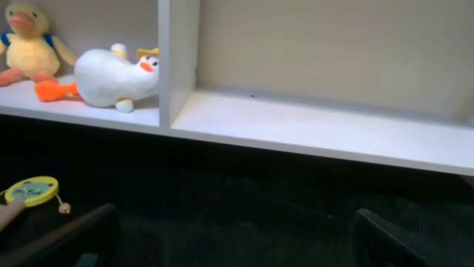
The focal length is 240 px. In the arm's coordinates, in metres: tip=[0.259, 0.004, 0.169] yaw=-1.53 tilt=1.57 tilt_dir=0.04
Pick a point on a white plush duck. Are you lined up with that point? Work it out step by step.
White plush duck: at (114, 81)
Where the gripper would land, going straight down: below the image
Gap right in the image ≈ -0.157 m
Gap up in the image ≈ 0.229 m
Image right, in the arm's axes = (cos(yaw), sin(yaw)) = (cos(-1.53), sin(-1.53)) = (0.041, -0.999)
Image up, in the arm's axes = (-sin(yaw), cos(yaw)) = (0.999, 0.041)
Move = gap right × image right + gap up × image up = -0.157 × (0.041, -0.999) + 0.229 × (0.999, 0.041) = (0.222, 0.166) m
New position = tip + move = (0.259, 0.004) + (0.222, 0.166) = (0.481, 0.170) m
Distance to move = √(0.222² + 0.166²) = 0.277 m
Lined up (within 0.02 m)? 0.277 ≥ 0.02, so no
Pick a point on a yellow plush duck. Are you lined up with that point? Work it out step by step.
Yellow plush duck: at (28, 44)
Where the gripper would land, going straight down: below the image
Gap right in the image ≈ -0.321 m
Gap up in the image ≈ 0.310 m
Image right, in the arm's axes = (cos(yaw), sin(yaw)) = (cos(-1.53), sin(-1.53)) = (0.041, -0.999)
Image up, in the arm's axes = (-sin(yaw), cos(yaw)) = (0.999, 0.041)
Move = gap right × image right + gap up × image up = -0.321 × (0.041, -0.999) + 0.310 × (0.999, 0.041) = (0.297, 0.333) m
New position = tip + move = (0.259, 0.004) + (0.297, 0.333) = (0.556, 0.337) m
Distance to move = √(0.297² + 0.333²) = 0.446 m
Lined up (within 0.02 m)? 0.446 ≥ 0.02, so no
